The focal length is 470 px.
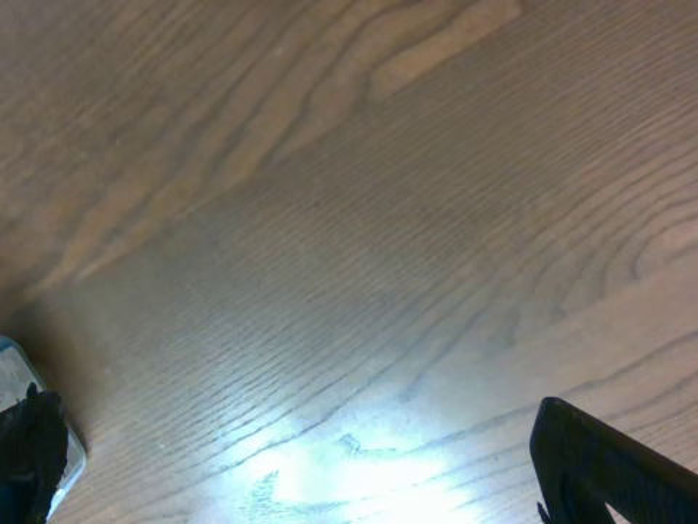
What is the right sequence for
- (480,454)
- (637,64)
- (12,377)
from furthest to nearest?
(480,454) > (637,64) > (12,377)

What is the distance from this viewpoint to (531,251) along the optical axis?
312mm

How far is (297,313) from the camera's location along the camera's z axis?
30.6 cm

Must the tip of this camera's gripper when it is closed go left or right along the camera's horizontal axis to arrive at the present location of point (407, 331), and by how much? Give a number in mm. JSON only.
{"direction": "right", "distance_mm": 48}

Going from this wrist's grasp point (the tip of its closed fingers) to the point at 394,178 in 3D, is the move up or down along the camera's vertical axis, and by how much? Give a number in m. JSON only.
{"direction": "up", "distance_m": 0.087}

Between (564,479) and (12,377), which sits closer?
(564,479)

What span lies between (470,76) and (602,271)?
0.15m

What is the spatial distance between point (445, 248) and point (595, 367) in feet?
0.42

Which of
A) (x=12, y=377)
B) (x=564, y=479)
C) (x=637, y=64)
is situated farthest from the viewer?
(x=637, y=64)

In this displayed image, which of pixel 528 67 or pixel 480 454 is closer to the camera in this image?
pixel 528 67

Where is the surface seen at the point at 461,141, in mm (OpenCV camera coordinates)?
(68, -74, 298)

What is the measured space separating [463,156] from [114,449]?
0.997 ft

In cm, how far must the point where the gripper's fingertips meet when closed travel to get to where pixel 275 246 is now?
21.3

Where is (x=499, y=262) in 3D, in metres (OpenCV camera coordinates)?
(0.095, 0.000, 0.311)

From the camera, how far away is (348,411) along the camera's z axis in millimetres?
319

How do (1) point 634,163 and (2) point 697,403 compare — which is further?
(2) point 697,403

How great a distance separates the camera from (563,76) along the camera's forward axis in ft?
0.98

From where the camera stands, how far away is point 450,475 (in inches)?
13.03

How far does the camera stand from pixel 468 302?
12.34 inches

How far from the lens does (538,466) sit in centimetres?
9.9

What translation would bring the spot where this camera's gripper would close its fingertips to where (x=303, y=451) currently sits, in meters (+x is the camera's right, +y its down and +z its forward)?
(-0.021, 0.095, 0.226)

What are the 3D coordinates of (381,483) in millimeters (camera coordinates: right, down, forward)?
(22, 153, 328)

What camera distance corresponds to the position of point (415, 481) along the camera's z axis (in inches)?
12.98

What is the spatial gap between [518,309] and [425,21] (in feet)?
0.62

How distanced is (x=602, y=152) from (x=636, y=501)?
0.28m

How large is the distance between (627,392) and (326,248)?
8.71 inches

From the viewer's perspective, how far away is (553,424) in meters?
0.09
